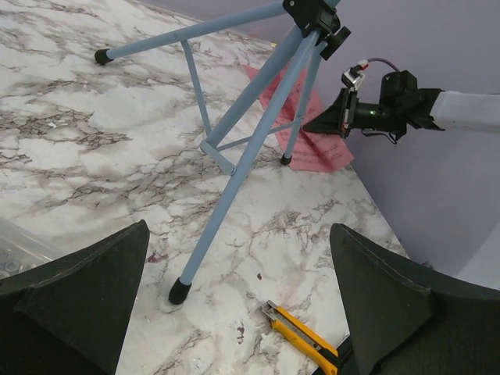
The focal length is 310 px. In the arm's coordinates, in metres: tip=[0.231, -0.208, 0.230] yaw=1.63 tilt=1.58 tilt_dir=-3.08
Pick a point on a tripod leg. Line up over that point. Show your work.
Tripod leg: pixel (180, 291)
Going straight down, the gripper lands at: (110, 334)
Offset right in the image ~ 0.052 m
Offset up in the image ~ 0.047 m
Image right, in the arm's axes = (cos(yaw), sin(yaw)) = (cos(1.63), sin(1.63)) = (-0.059, 0.998)
Image up, in the arm's axes = (-sin(yaw), cos(yaw)) = (-0.998, -0.059)
Move = offset right * image right + offset up * image up = 0.052 * (-0.059, 0.998) + 0.047 * (-0.998, -0.059) = (-0.050, 0.049) m
Goal = tip + move = (0.231, -0.208) + (-0.050, 0.049) = (0.181, -0.159) m
Distance to move = sqrt((-0.050)**2 + 0.049**2) = 0.070 m
Lined up already (within 0.02 m)? 0.070 >= 0.02, so no
